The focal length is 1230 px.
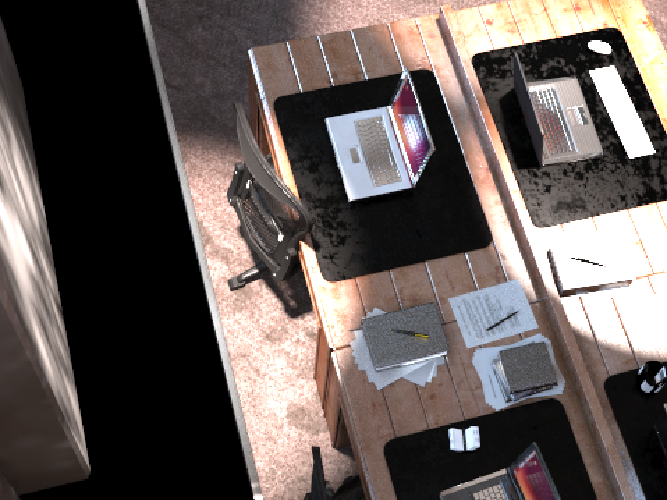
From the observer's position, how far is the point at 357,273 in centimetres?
469

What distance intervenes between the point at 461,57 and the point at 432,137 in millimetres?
366

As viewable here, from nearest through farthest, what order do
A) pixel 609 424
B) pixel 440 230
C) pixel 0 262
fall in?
pixel 0 262 < pixel 609 424 < pixel 440 230

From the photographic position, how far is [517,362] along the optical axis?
447 cm

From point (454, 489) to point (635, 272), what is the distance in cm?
114

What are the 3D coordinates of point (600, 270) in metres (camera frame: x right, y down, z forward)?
(1.02, 0.08, 4.69)

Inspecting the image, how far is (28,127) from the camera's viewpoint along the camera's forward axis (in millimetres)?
5545

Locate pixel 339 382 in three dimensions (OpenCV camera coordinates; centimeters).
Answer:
(2, 48, 453)

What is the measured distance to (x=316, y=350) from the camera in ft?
16.3

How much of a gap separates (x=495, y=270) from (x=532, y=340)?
12.2 inches

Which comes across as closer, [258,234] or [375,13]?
[258,234]

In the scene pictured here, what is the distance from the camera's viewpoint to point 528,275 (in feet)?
15.5

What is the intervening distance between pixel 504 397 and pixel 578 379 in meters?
0.28

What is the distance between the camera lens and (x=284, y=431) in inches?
204

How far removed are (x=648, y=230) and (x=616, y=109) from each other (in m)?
0.55

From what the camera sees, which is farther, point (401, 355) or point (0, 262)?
point (401, 355)

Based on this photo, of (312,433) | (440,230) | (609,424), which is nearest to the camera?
(609,424)

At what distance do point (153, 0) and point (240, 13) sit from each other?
43cm

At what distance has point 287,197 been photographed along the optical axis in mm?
4497

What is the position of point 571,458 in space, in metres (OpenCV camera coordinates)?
(0.85, 0.75, 4.42)

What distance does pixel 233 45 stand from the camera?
6004mm

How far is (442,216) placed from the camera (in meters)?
4.82

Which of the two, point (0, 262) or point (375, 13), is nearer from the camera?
point (0, 262)
